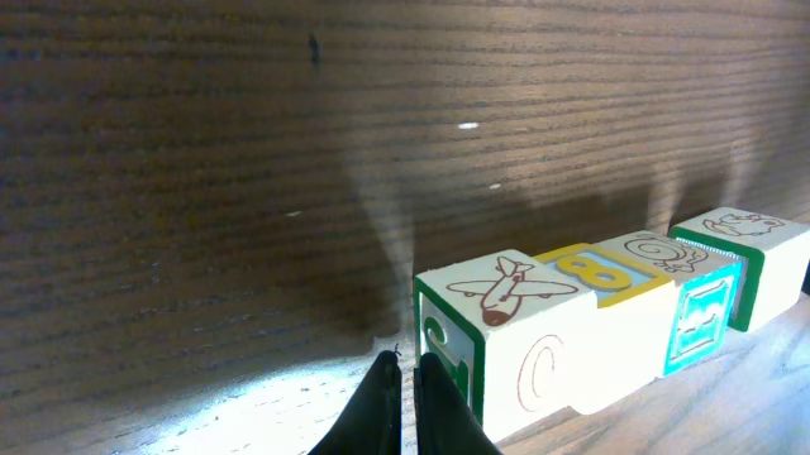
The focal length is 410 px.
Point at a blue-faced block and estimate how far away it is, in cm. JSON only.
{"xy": [704, 271], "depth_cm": 10.8}
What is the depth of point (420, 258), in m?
0.101
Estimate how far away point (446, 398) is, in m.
0.070
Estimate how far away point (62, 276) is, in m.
0.068
